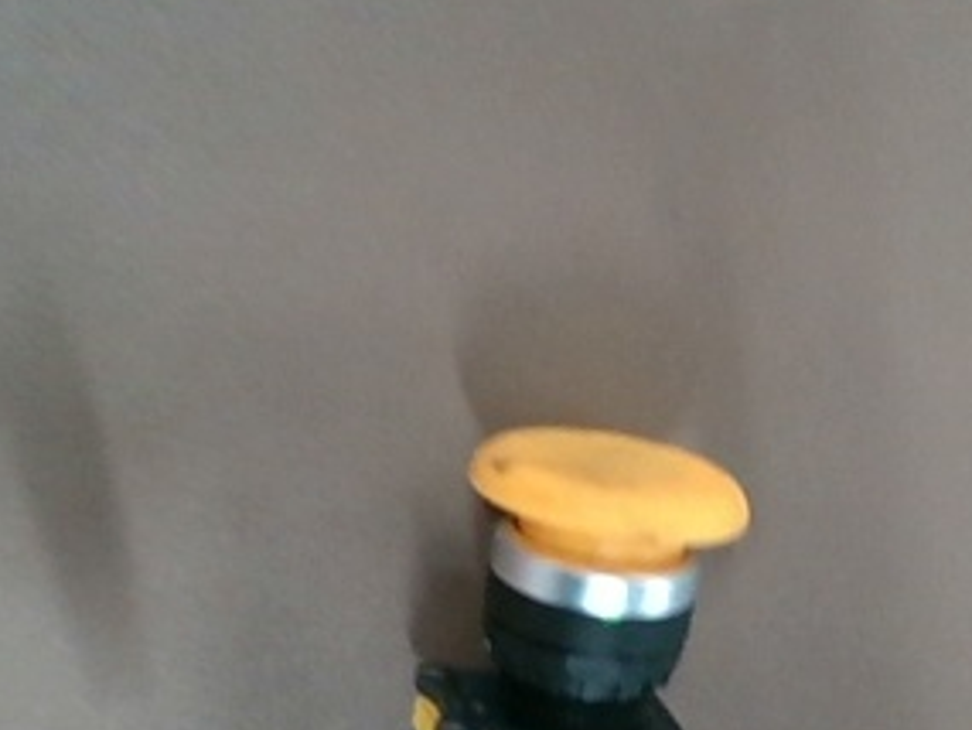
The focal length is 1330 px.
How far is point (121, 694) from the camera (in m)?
0.188
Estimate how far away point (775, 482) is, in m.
0.210
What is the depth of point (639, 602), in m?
0.173
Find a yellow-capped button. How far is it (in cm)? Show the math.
Pixel: (595, 496)
Edge pixels: (476, 487), (747, 514)
Size in the image = √((747 − 476)² + (514 − 487)²) = 272 px
Physical size ≈ 3.7 cm
Depth = focal length × physical size ÷ size in the image = 1330 × 3.7 ÷ 272 = 18.1 cm
